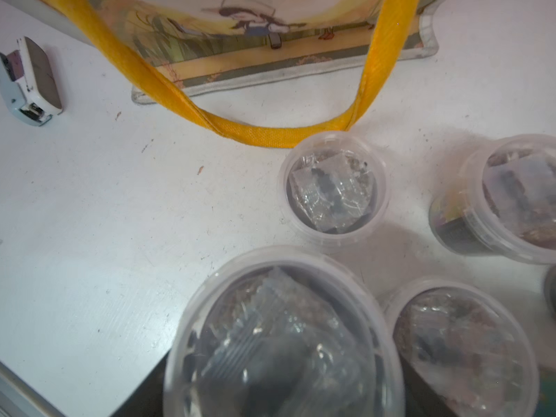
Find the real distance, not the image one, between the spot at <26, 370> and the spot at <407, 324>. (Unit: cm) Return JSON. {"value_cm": 29.6}
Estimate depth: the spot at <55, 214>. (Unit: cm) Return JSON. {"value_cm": 23.4}
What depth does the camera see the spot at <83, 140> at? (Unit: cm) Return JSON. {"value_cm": 25.7}
